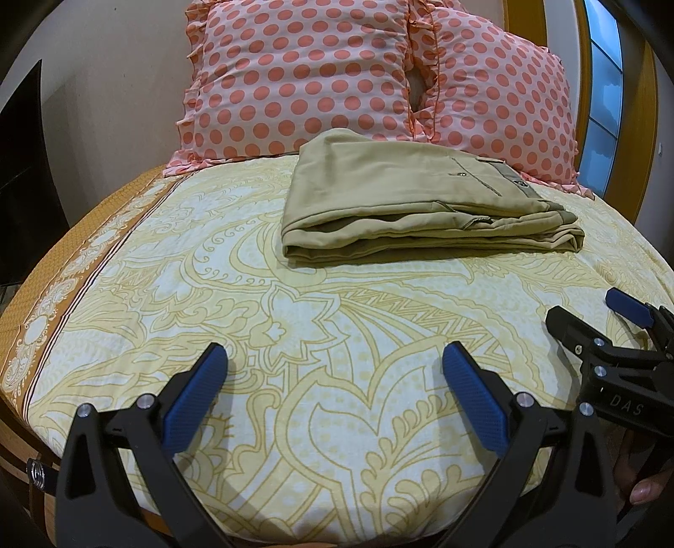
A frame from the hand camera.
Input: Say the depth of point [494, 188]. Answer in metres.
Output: 0.241
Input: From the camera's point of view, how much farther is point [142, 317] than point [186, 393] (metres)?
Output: 0.059
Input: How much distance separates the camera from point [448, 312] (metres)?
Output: 0.137
